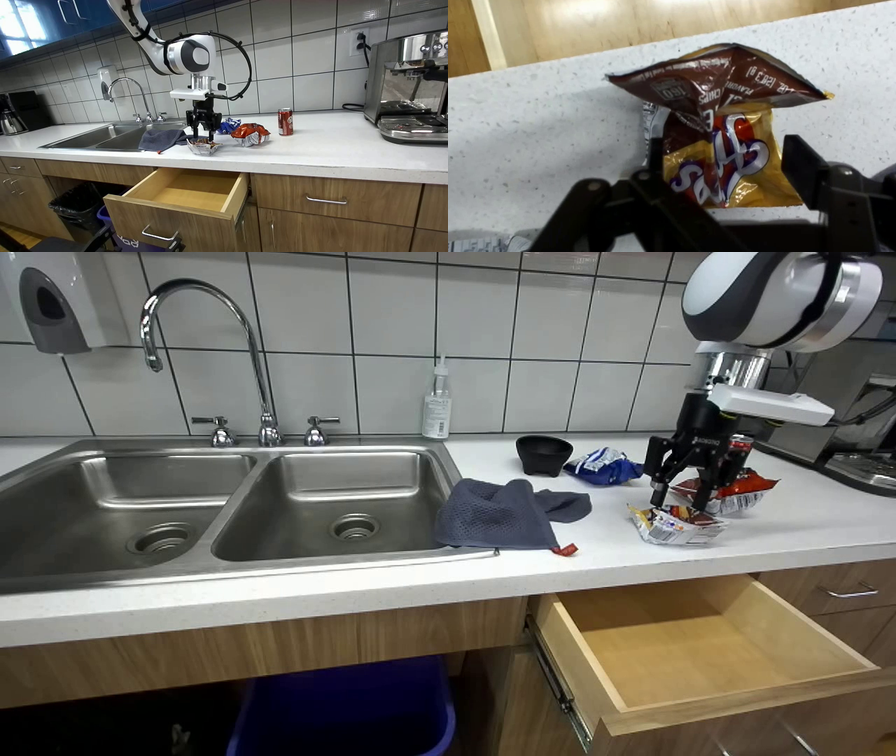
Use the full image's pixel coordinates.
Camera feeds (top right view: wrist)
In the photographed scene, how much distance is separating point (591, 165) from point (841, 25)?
0.629 ft

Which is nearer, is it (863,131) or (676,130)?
(676,130)

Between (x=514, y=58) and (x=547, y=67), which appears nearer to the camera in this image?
(x=547, y=67)

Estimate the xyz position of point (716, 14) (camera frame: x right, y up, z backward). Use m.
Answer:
(0.050, 0.127, -0.354)

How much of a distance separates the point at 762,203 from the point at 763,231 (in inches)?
4.07

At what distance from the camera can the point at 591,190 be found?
0.111 m

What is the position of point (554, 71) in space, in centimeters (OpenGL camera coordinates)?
(-7.2, 3.3, -18.9)

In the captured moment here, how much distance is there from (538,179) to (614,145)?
5.4cm

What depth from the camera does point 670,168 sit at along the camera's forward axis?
0.582ft

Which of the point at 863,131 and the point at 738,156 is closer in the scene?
the point at 738,156

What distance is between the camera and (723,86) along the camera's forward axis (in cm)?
14.7

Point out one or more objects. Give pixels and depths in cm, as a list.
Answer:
- yellow-and-brown snack bag [737,174]: 18.7 cm

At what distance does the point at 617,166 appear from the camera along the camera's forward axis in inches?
8.21

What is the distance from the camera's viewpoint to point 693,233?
0.086 metres

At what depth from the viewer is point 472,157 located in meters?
0.193

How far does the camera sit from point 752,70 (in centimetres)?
14.7

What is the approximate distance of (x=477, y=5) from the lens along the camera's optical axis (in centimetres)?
24.9

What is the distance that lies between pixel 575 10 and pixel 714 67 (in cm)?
24.9
